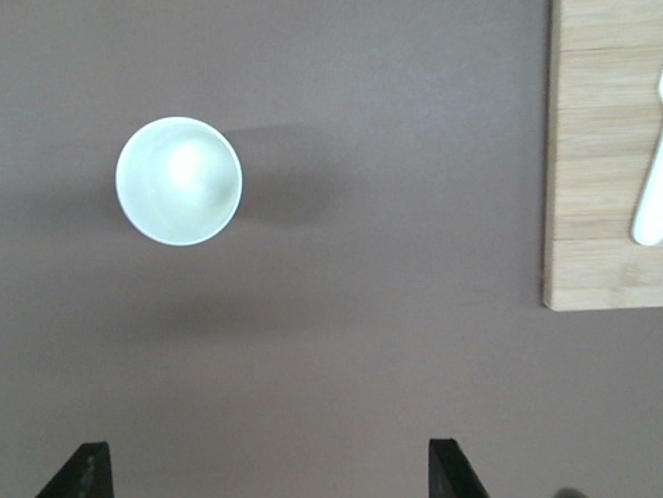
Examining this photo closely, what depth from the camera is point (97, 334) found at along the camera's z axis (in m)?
0.417

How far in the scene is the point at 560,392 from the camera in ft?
1.428

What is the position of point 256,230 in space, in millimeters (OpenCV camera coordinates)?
(-57, -14, 404)

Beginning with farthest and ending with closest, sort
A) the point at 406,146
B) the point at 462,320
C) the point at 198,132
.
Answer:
the point at 462,320 > the point at 406,146 > the point at 198,132

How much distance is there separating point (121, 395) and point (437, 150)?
31.4 centimetres

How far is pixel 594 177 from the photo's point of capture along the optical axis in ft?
1.286

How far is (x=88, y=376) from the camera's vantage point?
0.424 m

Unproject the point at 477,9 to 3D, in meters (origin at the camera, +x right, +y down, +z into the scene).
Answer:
(0.101, -0.167, 0.378)

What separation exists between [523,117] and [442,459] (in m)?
0.316

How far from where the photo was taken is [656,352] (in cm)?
43.0

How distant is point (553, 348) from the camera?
428 millimetres

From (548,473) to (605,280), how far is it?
0.555ft

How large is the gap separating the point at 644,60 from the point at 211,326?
1.192 ft

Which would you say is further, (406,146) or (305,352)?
(305,352)

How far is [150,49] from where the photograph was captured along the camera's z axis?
0.377 meters

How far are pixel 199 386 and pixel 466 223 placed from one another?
0.245 meters

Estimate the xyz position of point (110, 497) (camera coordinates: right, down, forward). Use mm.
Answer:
(-61, 68, 143)

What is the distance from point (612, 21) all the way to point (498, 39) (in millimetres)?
74

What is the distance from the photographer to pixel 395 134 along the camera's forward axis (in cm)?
39.3

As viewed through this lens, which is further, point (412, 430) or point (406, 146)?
point (412, 430)

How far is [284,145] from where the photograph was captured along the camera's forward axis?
393 mm

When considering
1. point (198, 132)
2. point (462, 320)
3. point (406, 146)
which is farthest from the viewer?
point (462, 320)

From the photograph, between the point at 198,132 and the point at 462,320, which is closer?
the point at 198,132
